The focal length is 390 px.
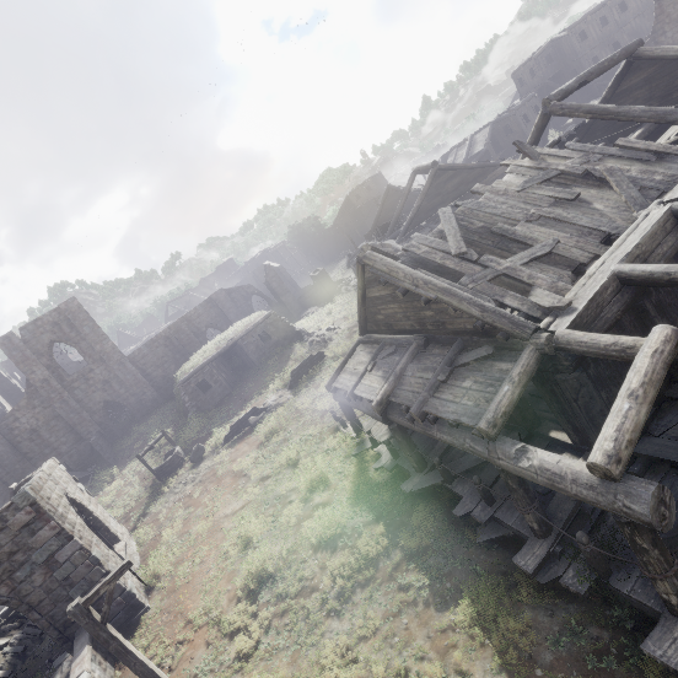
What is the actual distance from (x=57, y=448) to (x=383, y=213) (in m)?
34.0

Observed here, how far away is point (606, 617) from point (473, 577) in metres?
2.60

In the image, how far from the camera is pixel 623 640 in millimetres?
6215

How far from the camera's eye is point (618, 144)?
11519 millimetres

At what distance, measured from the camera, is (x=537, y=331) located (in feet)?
27.6

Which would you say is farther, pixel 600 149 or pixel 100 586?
pixel 600 149

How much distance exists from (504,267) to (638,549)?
20.6 feet

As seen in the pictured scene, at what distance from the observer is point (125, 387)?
104 ft

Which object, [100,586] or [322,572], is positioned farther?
[322,572]

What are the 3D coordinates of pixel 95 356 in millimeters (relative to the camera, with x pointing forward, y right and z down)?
(30797, -19378, 1404)

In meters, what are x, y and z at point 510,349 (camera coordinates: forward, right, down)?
(8.82, 3.80, 0.23)

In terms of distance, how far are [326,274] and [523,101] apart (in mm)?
25401

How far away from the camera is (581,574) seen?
23.9 ft

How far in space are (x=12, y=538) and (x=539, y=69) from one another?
55086mm

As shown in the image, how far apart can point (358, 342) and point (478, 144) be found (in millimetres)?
33689

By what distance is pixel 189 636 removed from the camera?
37.1 feet

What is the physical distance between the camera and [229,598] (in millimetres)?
12002

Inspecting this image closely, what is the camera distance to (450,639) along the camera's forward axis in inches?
298

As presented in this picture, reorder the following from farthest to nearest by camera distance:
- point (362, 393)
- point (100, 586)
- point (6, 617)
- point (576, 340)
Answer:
point (6, 617) > point (362, 393) > point (100, 586) > point (576, 340)

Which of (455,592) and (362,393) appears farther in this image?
(362,393)

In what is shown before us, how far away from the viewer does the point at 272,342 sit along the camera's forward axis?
2900 cm

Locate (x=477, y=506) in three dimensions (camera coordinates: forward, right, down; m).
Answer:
(9.76, 3.38, 4.12)

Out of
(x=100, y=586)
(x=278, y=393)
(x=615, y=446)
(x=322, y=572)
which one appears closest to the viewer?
(x=615, y=446)
